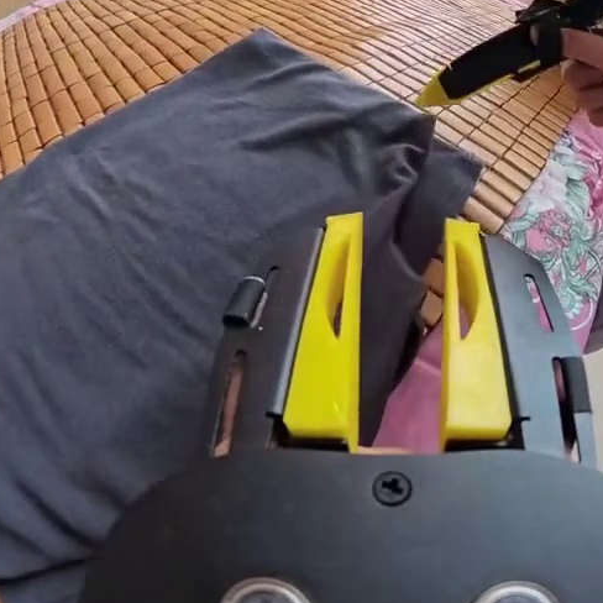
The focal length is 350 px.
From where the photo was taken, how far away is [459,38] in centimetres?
37.8

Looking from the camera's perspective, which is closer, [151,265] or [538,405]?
[538,405]

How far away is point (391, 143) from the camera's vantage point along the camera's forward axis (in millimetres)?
239

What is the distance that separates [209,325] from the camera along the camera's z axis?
190 millimetres

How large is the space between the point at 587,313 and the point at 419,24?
0.48 metres

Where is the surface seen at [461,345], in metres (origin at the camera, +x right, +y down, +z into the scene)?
(0.036, 0.011, 0.074)

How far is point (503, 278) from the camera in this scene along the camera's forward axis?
8.4cm

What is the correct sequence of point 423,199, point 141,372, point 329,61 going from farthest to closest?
point 329,61 → point 423,199 → point 141,372

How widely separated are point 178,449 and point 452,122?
332 mm

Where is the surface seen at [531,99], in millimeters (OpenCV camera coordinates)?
(276, -243, 310)

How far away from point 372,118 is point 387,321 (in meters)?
0.16

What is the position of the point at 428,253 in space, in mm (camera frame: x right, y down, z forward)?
(80, -29, 210)

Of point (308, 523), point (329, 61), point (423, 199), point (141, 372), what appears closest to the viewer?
point (308, 523)

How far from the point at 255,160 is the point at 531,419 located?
23.7 centimetres

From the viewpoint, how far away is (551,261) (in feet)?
0.71

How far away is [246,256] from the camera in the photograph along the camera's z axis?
20.8cm

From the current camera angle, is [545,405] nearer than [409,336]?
Yes

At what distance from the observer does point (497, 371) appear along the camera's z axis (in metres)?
0.07

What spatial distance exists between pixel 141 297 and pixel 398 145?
20.4 cm

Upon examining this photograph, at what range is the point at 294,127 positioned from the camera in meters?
0.25

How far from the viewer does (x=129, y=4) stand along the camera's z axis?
0.40 metres

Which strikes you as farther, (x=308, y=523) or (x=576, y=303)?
(x=576, y=303)

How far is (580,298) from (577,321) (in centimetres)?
2.1
